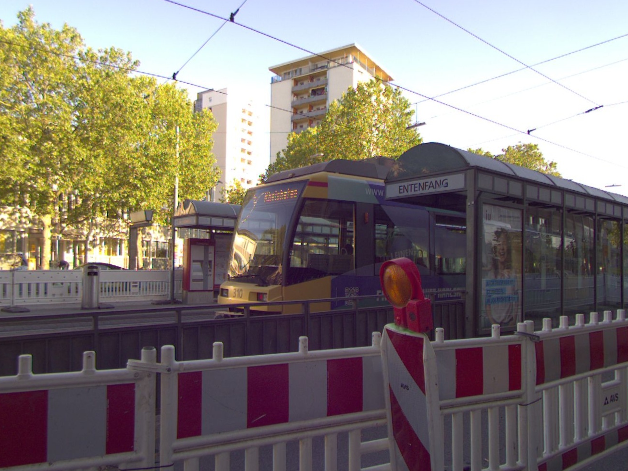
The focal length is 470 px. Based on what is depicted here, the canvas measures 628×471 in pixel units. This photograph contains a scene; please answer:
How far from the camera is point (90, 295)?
12.4 meters

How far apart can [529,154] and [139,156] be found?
56.5m

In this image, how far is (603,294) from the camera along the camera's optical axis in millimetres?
3611

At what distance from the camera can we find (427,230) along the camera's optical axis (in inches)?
386

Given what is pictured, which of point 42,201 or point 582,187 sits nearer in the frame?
point 582,187

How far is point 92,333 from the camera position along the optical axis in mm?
8780

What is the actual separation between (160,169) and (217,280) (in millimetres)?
26227

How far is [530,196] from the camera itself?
796 cm

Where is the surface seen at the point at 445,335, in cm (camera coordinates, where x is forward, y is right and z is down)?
(653, 177, 130)

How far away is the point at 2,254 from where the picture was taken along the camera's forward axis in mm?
37213

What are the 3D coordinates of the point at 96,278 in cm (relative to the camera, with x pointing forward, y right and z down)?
(1321, -629, 119)

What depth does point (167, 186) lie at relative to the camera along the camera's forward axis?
4128cm

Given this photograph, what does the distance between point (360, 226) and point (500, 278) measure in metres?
2.44

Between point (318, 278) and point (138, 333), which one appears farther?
point (138, 333)

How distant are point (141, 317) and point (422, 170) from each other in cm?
751

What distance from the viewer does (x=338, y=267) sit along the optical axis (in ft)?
27.3

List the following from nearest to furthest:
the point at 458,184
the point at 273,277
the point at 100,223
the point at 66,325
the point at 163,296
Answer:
the point at 458,184 → the point at 273,277 → the point at 66,325 → the point at 163,296 → the point at 100,223

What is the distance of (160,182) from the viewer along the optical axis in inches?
1399

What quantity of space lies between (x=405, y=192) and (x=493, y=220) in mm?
1349

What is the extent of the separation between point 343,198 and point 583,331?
5.42 m

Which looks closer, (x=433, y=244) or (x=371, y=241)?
(x=371, y=241)

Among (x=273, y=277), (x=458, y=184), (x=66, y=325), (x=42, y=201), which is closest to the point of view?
(x=458, y=184)

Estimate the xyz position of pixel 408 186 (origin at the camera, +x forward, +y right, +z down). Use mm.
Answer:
(7679, 1486, -746)
